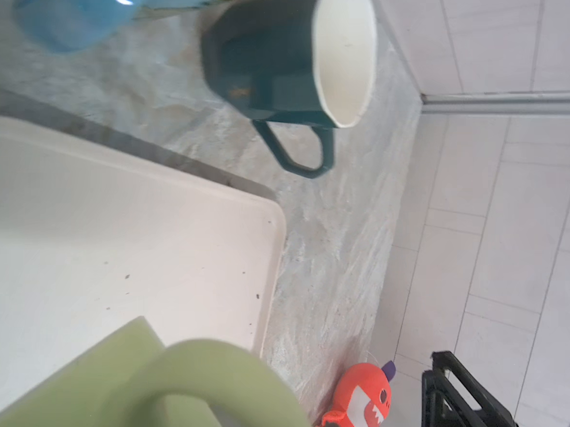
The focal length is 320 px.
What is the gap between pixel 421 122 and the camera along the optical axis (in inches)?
30.72

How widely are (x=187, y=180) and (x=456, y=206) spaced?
0.650 meters

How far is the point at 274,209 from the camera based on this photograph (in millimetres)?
347

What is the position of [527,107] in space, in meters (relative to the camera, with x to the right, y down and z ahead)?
(0.489, -0.195, 0.645)

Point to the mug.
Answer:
(54, 417)

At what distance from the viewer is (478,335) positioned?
65.3 cm

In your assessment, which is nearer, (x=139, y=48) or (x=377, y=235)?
(x=139, y=48)

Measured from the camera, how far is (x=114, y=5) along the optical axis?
0.120 m

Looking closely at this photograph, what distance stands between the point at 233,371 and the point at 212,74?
0.232m

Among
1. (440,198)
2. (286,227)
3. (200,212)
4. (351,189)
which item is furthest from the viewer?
(440,198)

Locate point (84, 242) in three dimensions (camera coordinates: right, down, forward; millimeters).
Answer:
(-124, 18, 209)

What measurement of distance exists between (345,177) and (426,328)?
0.449 m

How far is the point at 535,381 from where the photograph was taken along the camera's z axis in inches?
23.16

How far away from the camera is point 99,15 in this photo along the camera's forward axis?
0.122 metres

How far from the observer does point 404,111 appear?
2.075ft

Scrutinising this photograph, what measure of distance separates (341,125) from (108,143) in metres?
0.150

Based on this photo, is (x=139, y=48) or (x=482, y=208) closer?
(x=139, y=48)

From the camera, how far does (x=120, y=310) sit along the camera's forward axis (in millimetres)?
233
